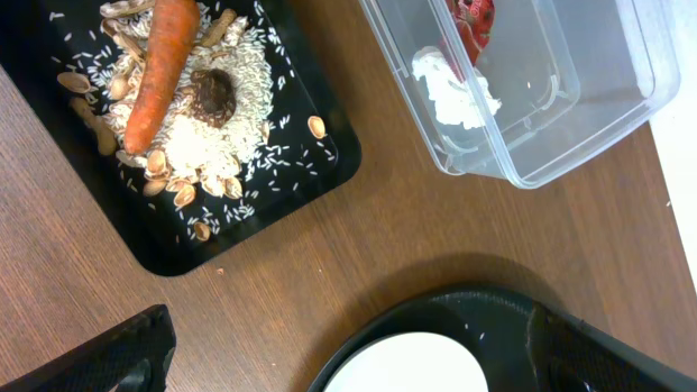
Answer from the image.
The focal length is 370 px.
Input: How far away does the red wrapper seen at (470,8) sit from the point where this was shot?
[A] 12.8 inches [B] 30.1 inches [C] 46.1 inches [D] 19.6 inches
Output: A
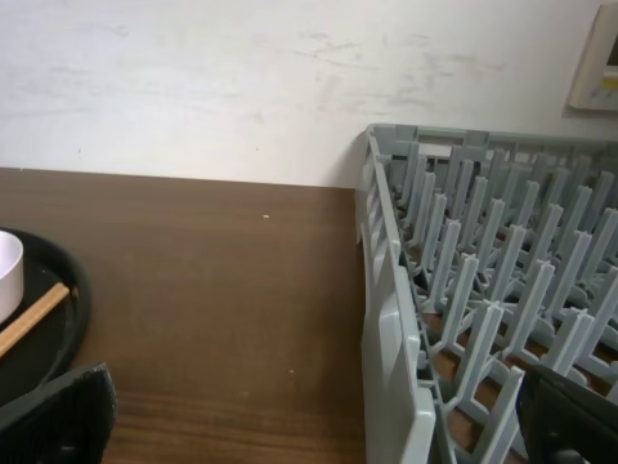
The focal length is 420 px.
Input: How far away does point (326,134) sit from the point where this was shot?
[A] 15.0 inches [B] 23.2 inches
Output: B
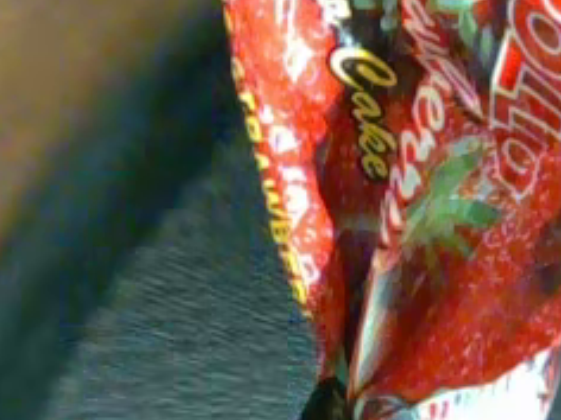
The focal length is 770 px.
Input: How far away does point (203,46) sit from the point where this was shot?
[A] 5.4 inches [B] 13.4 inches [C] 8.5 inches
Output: A
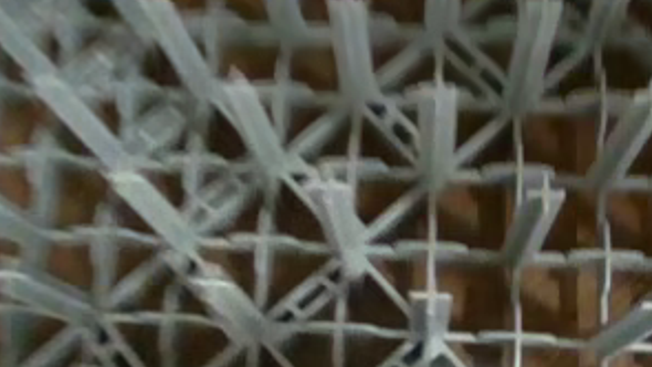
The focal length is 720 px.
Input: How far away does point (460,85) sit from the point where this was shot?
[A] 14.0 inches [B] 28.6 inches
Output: A
